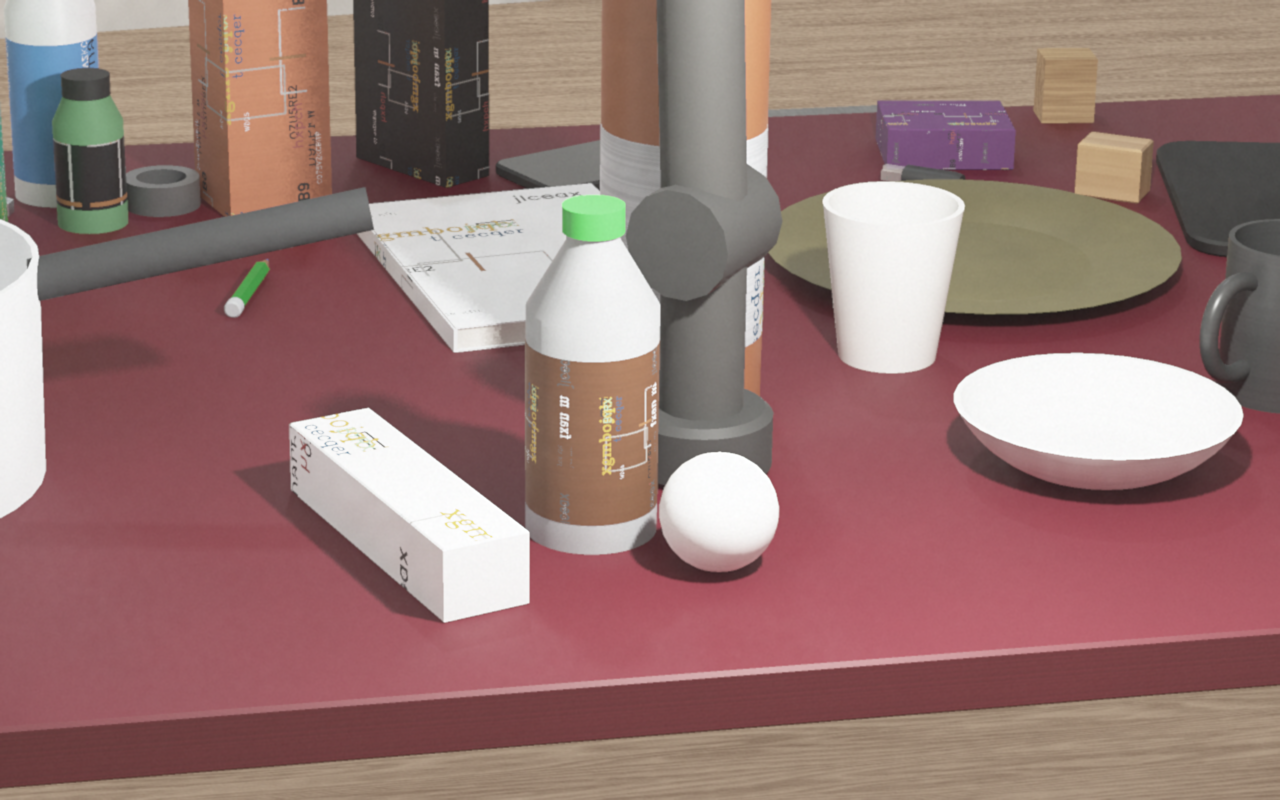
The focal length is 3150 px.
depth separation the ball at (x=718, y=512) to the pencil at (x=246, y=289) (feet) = 1.2
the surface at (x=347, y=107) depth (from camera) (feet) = 15.9
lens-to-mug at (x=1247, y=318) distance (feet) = 5.6
